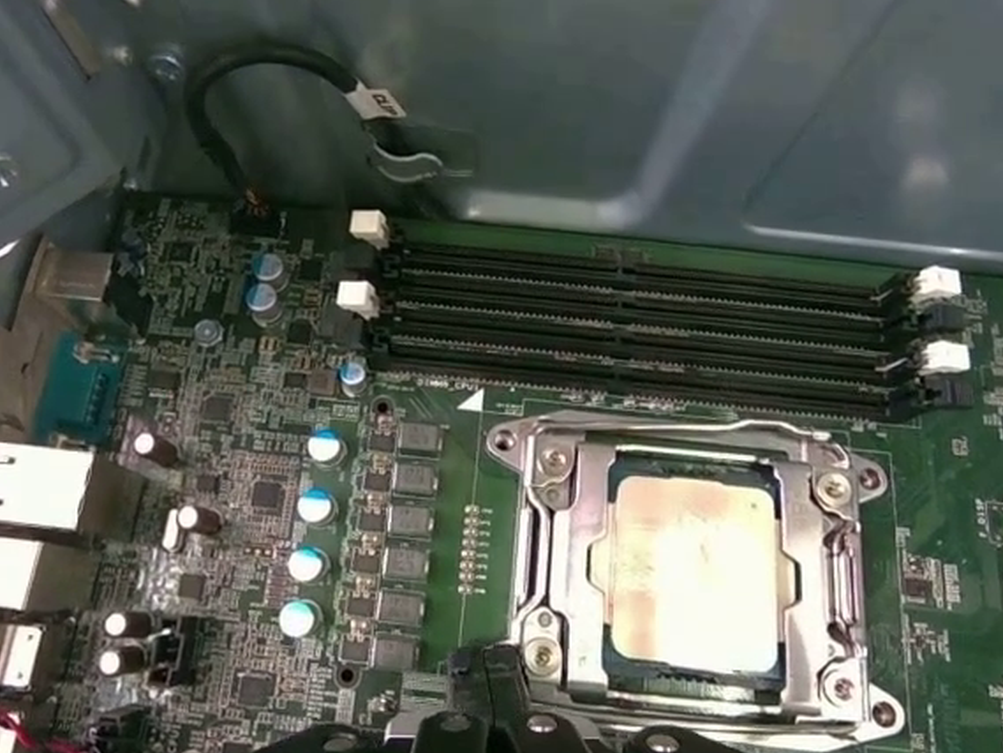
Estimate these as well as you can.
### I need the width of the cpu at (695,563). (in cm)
4.4 cm

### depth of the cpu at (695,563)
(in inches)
6.5 in

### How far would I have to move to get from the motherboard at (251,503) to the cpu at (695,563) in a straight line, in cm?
10.9 cm

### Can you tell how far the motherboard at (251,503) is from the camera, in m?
0.176 m

